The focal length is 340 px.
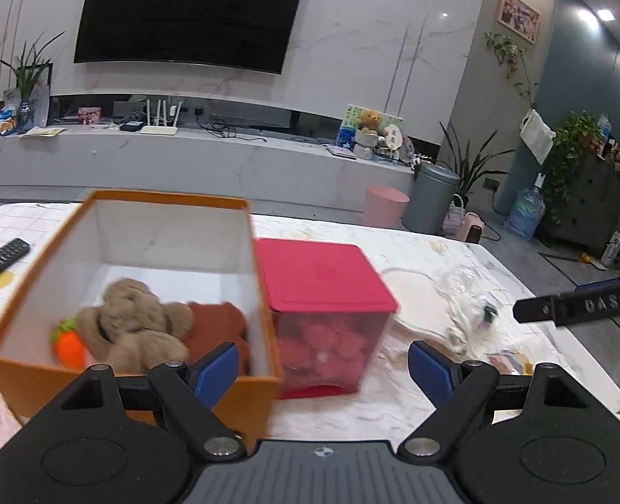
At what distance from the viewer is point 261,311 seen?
0.251 metres

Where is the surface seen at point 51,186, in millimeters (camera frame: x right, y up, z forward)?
(-1418, 373, 1462)

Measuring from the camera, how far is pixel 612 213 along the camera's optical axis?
2422 mm

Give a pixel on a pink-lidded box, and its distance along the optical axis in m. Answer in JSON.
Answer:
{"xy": [326, 276], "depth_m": 0.312}

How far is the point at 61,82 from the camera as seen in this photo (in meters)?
1.402

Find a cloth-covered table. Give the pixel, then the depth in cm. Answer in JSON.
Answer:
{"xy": [368, 411], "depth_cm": 31.9}

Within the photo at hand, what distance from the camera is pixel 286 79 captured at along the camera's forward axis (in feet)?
5.707

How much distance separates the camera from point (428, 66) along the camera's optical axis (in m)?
1.822

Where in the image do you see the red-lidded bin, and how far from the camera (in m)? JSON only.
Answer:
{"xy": [326, 308], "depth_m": 0.270}

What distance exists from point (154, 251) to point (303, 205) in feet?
4.819

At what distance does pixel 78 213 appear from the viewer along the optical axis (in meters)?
0.324

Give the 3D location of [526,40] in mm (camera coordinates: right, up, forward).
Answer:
(1559, 1578, 1778)

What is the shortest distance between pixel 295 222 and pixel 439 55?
1.820 meters

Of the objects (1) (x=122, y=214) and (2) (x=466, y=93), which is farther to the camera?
(2) (x=466, y=93)

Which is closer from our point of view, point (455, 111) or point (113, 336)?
point (113, 336)

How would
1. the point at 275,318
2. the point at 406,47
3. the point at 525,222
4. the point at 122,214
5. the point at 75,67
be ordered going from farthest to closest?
1. the point at 525,222
2. the point at 406,47
3. the point at 75,67
4. the point at 122,214
5. the point at 275,318

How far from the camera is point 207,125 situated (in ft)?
5.791

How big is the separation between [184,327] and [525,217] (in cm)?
271.7

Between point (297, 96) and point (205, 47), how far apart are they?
59.5 cm

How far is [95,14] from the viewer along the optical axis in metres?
1.193

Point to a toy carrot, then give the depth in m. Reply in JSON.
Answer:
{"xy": [69, 349], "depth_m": 0.246}

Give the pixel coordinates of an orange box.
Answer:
[24, 363]
